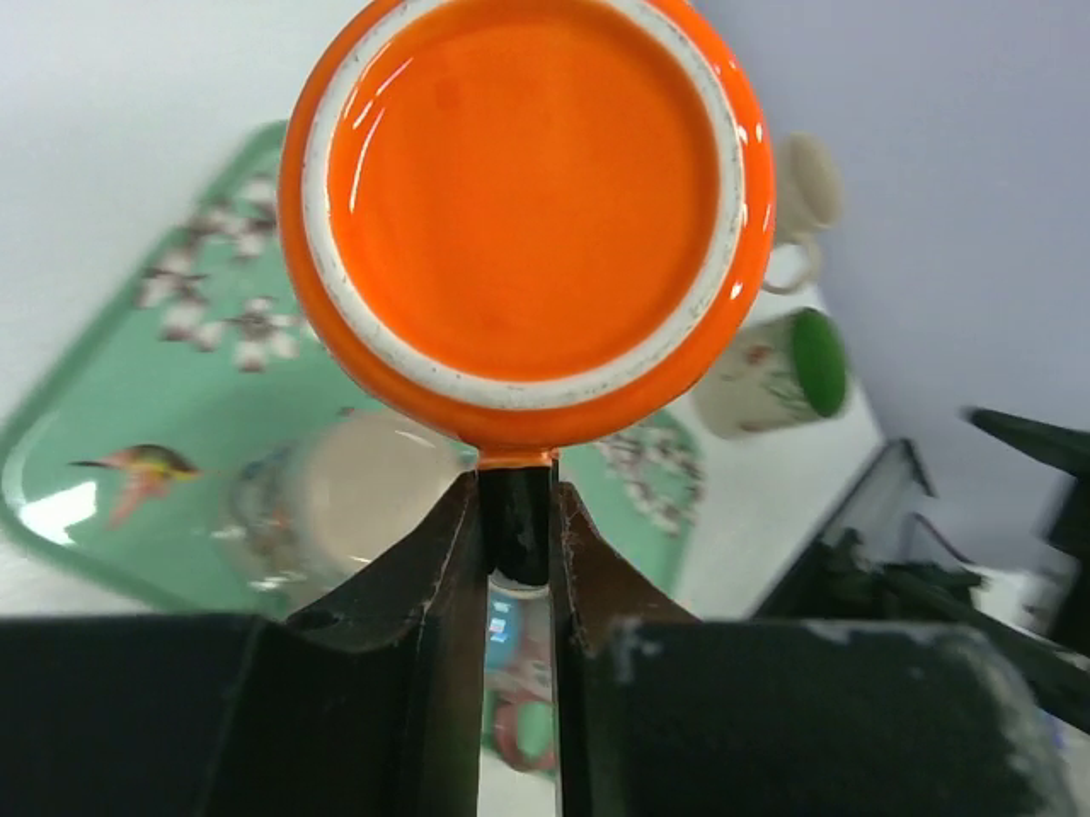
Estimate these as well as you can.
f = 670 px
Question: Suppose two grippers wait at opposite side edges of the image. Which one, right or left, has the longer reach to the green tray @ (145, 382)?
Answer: Right.

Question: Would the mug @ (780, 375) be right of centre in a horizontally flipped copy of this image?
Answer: No.

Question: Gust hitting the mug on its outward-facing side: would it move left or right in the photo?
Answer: Left.

